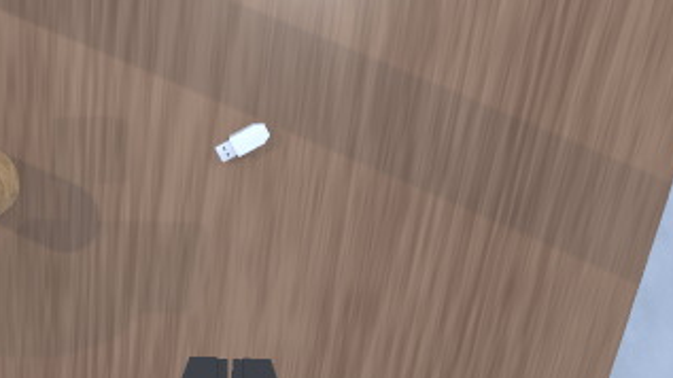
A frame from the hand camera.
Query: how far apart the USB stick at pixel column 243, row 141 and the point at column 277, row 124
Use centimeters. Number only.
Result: 3
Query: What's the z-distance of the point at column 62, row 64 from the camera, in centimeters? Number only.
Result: 35
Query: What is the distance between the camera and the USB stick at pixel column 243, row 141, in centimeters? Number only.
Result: 38
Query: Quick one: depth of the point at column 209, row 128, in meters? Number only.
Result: 0.38
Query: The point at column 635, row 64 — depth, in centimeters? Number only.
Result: 42
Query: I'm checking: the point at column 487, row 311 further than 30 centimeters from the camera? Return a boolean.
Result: true
